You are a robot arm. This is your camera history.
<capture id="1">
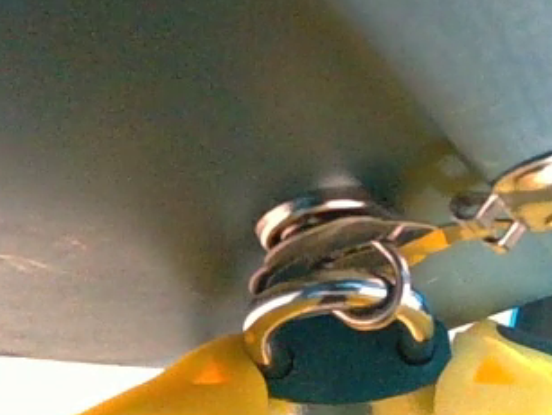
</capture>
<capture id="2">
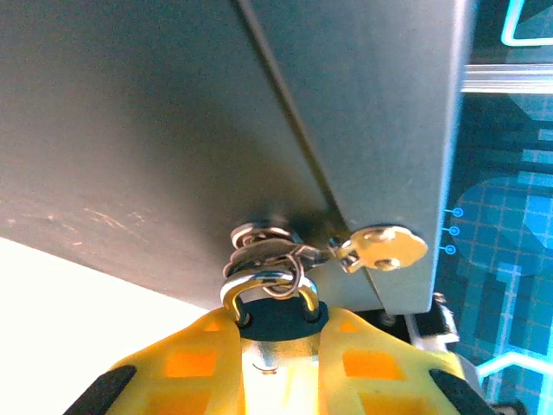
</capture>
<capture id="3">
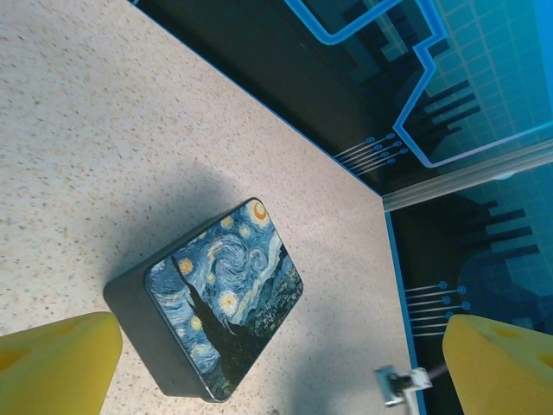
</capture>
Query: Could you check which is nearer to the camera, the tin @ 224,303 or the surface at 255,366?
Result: The tin @ 224,303
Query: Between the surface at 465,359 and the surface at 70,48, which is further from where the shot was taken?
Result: The surface at 70,48
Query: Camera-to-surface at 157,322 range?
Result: ~25.9 cm
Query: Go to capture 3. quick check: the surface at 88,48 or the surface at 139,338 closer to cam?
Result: The surface at 139,338
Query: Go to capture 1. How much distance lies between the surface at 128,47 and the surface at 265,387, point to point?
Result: ~4.7 cm
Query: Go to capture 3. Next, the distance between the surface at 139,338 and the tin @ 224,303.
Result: ~7.7 cm
